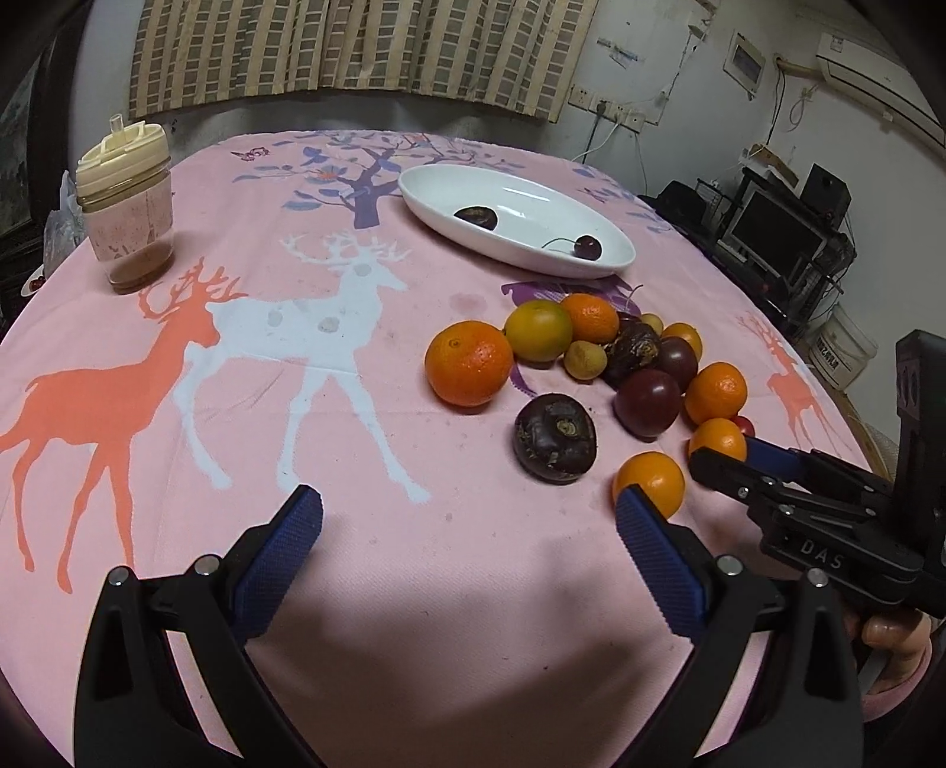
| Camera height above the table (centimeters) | 13.8 |
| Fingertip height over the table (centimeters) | 2.1 |
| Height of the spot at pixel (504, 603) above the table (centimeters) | 0.0 |
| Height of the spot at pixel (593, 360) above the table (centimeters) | 1.6 |
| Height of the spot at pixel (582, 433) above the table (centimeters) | 1.8 |
